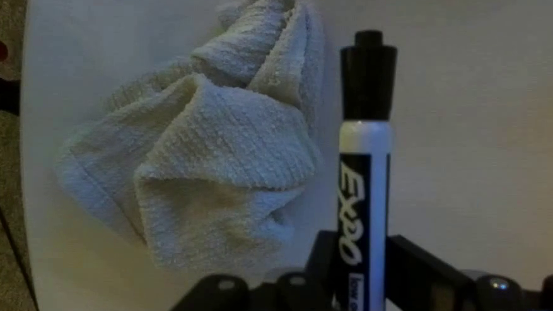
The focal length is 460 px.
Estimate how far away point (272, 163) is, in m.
0.247
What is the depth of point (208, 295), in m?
0.119
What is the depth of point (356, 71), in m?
0.139
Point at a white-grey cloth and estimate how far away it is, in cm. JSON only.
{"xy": [189, 166], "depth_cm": 24.9}
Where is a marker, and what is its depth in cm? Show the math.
Location: (368, 57)
Edges: (338, 193), (388, 195)
Size in the image = √((388 - 338)² + (195 - 193)²) = 50 px
Physical size ≈ 1.5 cm
Distance = focal length × physical size / size in the image = 460 × 1.5 / 50 = 13.8 cm
